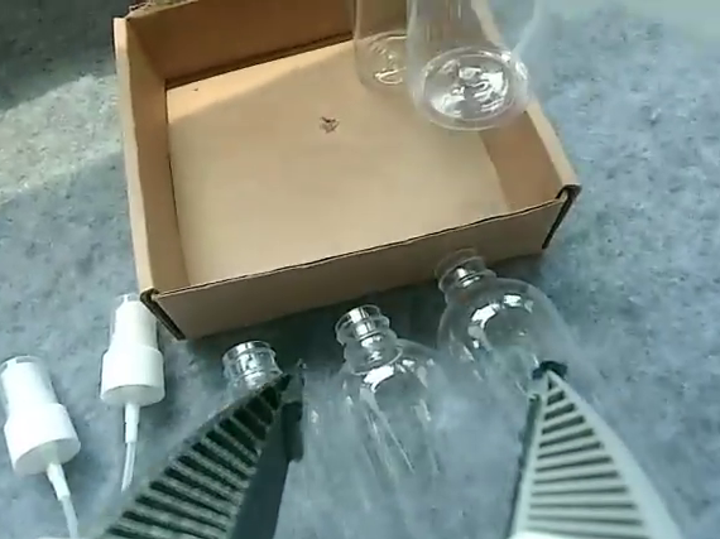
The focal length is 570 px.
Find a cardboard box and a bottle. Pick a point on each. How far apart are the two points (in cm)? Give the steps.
Cardboard box: at (292, 188), depth ≈ 25.3 cm
Bottle: at (505, 322), depth ≈ 19.6 cm
Difference in the image plane ≈ 9.5 cm
Depth difference = 25.3 - 19.6 = 5.7 cm
Straight-line distance = sqrt(difference in the image plane^2 + depth difference^2) = sqrt(9.5^2 + 5.7^2) = 11.1 cm
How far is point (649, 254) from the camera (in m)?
0.221
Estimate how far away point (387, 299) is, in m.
0.226
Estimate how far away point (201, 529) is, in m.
0.088
